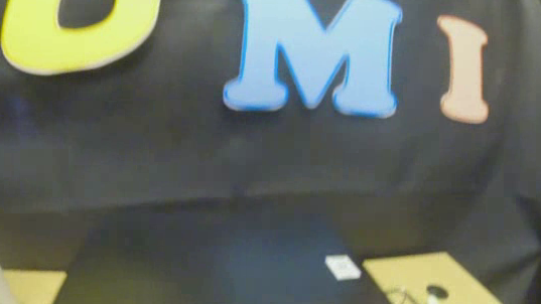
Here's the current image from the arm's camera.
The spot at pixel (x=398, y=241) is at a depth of 0.750 metres.
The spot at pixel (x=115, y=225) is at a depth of 0.389 metres.
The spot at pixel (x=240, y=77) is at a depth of 0.582 metres.
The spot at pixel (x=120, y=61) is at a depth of 0.520 metres.
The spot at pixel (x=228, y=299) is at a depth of 0.250 metres.
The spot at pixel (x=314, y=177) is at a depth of 0.658 metres.
